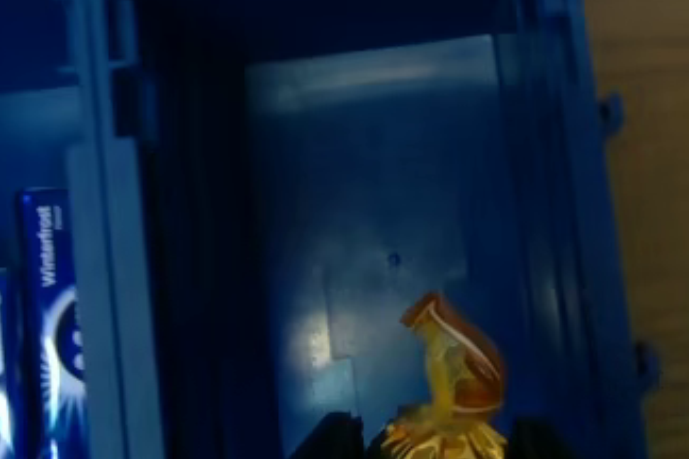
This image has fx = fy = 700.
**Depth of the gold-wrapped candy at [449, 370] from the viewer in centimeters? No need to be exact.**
9cm

